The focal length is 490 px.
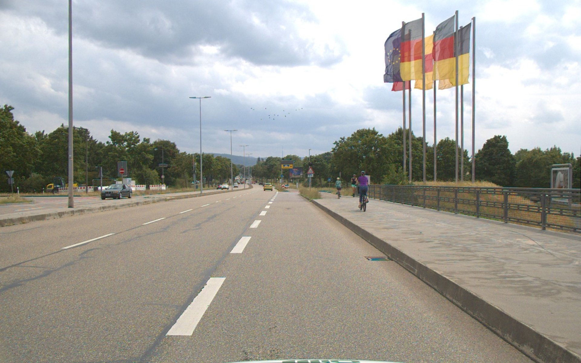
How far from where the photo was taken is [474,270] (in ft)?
24.4

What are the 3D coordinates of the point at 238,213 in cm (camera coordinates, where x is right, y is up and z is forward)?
(-262, -154, 2249)

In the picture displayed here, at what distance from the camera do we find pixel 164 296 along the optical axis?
6601mm

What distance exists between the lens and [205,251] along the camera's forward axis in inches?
429

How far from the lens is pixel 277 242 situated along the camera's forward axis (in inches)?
489

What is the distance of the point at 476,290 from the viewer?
6194 millimetres

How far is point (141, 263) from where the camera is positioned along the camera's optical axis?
29.9ft

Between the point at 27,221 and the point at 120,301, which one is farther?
the point at 27,221

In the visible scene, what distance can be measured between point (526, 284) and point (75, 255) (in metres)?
8.12

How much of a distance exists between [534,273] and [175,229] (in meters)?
10.9

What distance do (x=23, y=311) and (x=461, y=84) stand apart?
202ft

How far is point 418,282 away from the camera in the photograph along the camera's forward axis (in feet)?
25.4

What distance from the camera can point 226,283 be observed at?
748 cm

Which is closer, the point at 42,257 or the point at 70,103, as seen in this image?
the point at 42,257

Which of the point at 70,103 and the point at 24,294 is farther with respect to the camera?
the point at 70,103

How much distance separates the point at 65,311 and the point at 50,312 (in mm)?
151

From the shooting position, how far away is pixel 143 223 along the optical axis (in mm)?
16668

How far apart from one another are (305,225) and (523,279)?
1061 cm

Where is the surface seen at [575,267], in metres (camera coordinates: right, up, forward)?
(4.28, -1.30, 7.46)

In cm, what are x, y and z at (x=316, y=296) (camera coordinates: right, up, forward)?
(28, -154, 670)

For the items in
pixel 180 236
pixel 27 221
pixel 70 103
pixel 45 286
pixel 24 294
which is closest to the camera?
pixel 24 294

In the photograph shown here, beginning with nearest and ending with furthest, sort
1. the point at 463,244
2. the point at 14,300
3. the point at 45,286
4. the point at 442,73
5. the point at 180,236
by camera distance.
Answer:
the point at 14,300
the point at 45,286
the point at 463,244
the point at 180,236
the point at 442,73

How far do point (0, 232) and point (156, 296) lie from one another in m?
8.99
